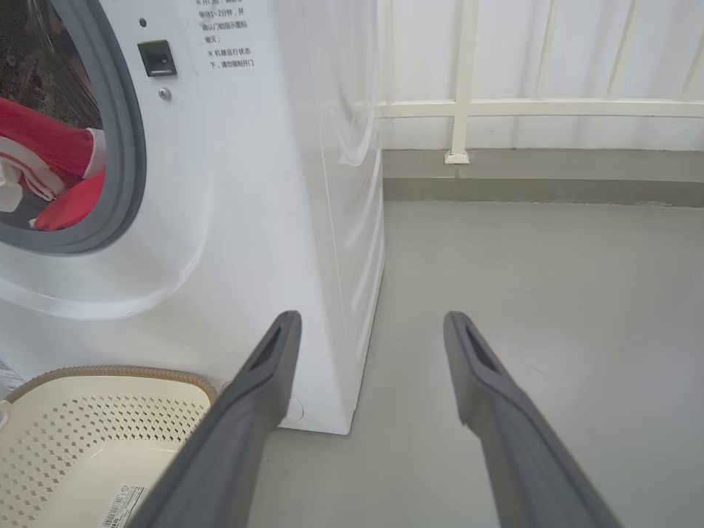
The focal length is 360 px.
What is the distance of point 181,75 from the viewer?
0.851 feet

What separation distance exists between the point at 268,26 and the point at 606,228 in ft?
3.139

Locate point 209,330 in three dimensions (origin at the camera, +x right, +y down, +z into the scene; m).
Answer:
(-0.154, 0.071, 0.386)

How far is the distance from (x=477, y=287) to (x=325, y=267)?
19.79 inches

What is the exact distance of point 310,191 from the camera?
283 mm

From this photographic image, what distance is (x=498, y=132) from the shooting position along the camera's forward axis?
46.15 inches

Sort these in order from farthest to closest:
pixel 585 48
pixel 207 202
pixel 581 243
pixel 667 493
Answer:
1. pixel 585 48
2. pixel 581 243
3. pixel 667 493
4. pixel 207 202

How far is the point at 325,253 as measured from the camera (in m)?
0.331

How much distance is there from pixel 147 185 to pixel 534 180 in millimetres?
976

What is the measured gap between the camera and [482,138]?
1.189 meters

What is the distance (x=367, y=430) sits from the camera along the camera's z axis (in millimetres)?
500

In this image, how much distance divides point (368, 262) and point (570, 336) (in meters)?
0.380

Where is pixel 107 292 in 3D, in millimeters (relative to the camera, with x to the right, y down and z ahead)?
(-274, 32, 404)

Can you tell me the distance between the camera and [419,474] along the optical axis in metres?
0.442

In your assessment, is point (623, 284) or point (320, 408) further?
point (623, 284)

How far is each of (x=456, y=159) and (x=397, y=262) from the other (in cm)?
46.2

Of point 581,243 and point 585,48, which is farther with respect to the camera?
point 585,48

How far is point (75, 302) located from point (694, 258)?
1131 mm

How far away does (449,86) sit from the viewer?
1.085 meters

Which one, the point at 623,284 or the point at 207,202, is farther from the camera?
the point at 623,284

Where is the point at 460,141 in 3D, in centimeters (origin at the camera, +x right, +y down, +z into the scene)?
(32.0, -36.4, 109.6)

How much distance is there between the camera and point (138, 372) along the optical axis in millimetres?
443

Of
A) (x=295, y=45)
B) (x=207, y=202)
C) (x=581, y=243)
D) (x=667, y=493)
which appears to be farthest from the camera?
(x=581, y=243)
